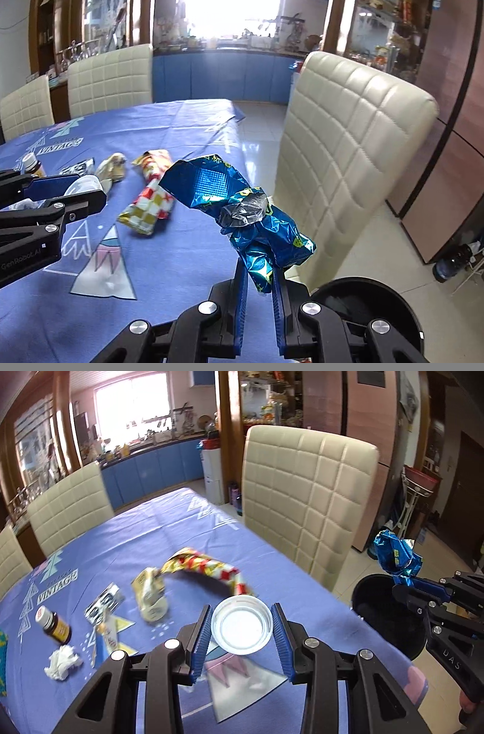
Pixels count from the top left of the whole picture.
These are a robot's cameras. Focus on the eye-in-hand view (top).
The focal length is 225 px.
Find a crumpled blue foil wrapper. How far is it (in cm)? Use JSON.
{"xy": [238, 211], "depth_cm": 10.1}
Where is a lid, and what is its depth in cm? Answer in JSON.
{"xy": [84, 186], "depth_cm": 14.5}
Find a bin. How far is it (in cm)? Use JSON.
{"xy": [365, 306], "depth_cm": 32.8}
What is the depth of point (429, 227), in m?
1.120
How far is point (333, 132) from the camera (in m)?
0.391
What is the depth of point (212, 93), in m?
2.754
